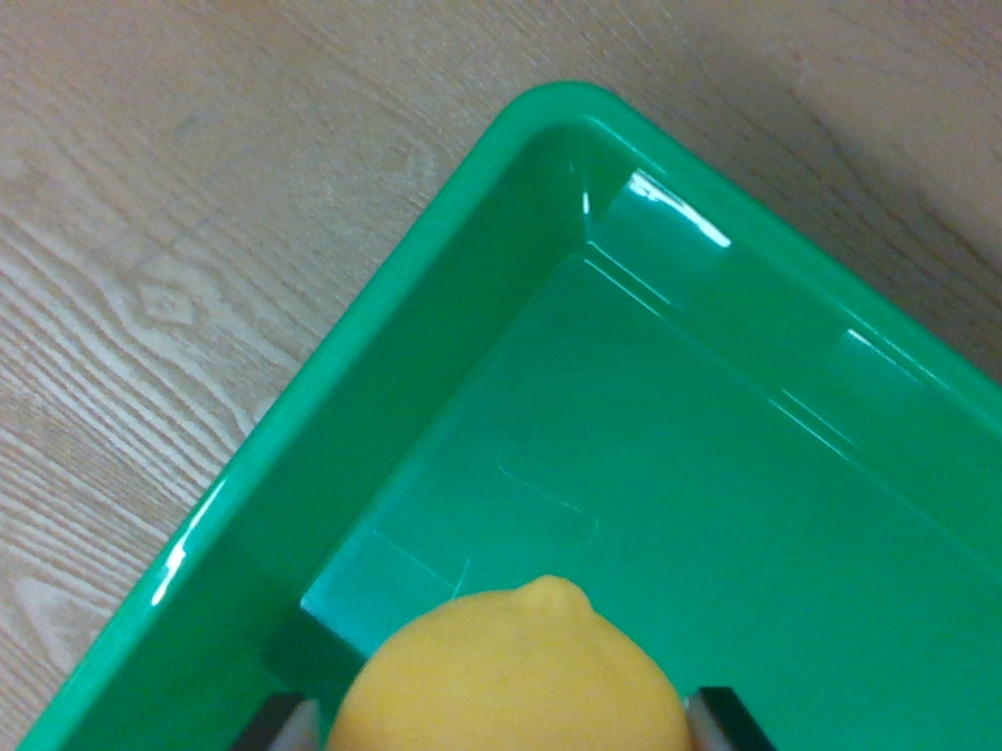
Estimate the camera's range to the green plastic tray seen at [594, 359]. 40.8cm.
